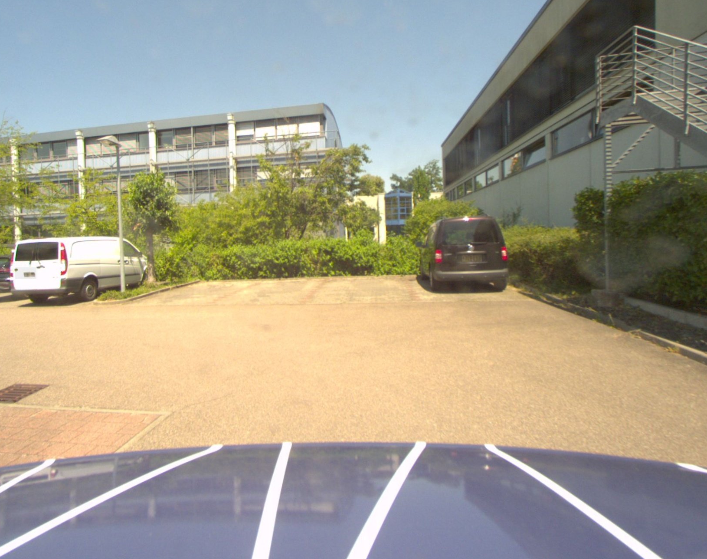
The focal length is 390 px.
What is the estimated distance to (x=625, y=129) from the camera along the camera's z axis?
7477mm

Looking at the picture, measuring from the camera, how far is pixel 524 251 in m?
10.3

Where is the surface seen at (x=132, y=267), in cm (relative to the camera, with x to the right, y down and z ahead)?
(-762, -39, 1246)

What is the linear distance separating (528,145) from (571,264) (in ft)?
32.4

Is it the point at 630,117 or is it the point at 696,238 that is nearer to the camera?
the point at 696,238

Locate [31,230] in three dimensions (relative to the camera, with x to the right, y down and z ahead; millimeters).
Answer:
(-21451, -3132, 22839)

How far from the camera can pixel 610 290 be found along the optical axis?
25.2ft

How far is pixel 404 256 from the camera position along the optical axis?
14.4 metres

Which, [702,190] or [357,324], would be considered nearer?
[702,190]

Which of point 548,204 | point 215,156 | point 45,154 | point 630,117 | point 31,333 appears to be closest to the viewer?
point 630,117

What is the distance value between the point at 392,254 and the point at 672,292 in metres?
8.94

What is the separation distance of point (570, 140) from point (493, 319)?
1012 centimetres

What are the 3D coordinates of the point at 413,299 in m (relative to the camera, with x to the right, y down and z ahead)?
(1.37, 0.47, 10.34)

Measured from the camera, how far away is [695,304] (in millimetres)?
5689

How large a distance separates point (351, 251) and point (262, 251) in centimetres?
334

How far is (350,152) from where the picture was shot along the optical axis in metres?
16.7

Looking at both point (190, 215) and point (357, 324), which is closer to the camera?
point (357, 324)

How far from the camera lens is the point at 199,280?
14.6 metres

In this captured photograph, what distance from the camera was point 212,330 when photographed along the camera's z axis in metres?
7.41

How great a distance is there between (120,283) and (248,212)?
245 inches

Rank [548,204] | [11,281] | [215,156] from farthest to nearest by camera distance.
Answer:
[215,156] > [548,204] > [11,281]

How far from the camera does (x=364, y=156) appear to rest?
1629 centimetres

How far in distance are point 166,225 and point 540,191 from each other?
1376 centimetres
